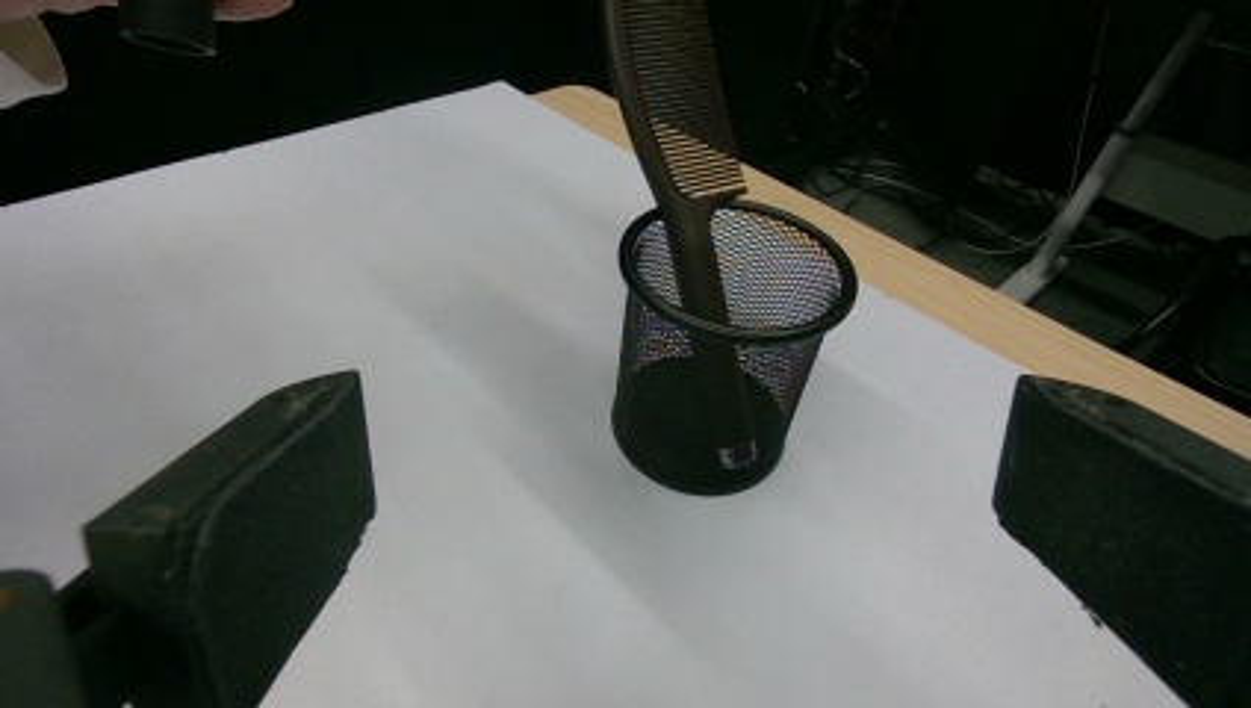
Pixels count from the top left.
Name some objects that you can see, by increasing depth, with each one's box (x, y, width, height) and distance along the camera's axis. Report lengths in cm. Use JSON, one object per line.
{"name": "dark brown comb", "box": [605, 0, 150, 466], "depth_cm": 24.8}
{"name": "black mesh pen holder", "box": [611, 201, 248, 295], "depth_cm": 28.3}

